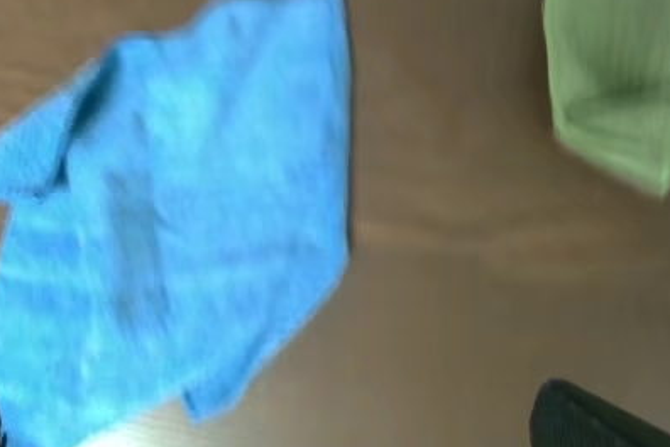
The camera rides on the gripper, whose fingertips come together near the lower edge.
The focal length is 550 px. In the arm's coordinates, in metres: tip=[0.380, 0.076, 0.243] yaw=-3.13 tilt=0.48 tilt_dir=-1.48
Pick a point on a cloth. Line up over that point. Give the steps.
Cloth: pixel (166, 173)
Spot straight below the gripper: (274, 301)
Error right in the picture ≈ -0.067 m
Error up in the picture ≈ 0.079 m
Picture right, in the arm's axes = (cos(yaw), sin(yaw)) = (cos(-3.13), sin(-3.13)) = (-1.000, -0.012)
Picture up, in the arm's axes = (-sin(yaw), cos(yaw)) = (0.012, -1.000)
Move = error right × picture right + error up × picture up = -0.067 × (-1.000, -0.012) + 0.079 × (0.012, -1.000) = (0.068, -0.078) m
New position = tip + move = (0.380, 0.076) + (0.068, -0.078) = (0.448, -0.002) m
Length of the move = √(0.068² + (-0.078)²) = 0.103 m
Lined up to begin with (within 0.02 m)? 0.103 ≥ 0.02, so no
